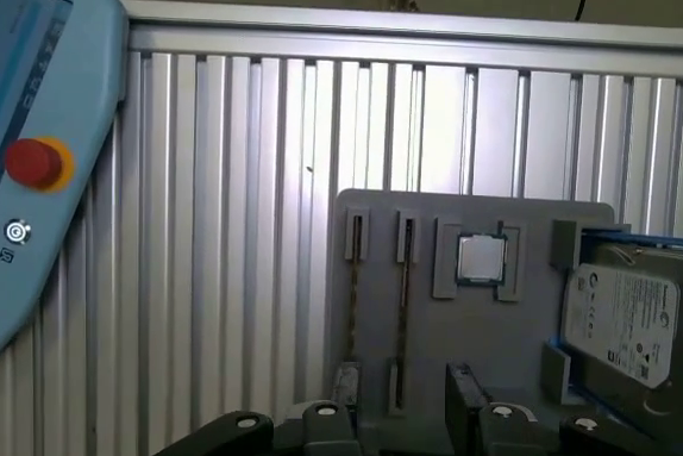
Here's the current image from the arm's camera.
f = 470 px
Input: Determine whether the square silver processor chip at pixel [482, 258] is narrower than 60 mm. (yes/no)
Output: yes
Input: How far away does the grey hard drive at pixel [637, 328] sit from the point where this was shot? Roughly is fine.
Output: I'd estimate 258 mm.
Input: camera to the grey holder tray at pixel [536, 351] distance pls
Roughly is fine.
Output: Maybe 353 mm.
Input: Range to the red button at pixel [36, 163]? Roughly is fine.
Output: 295 mm from the camera.
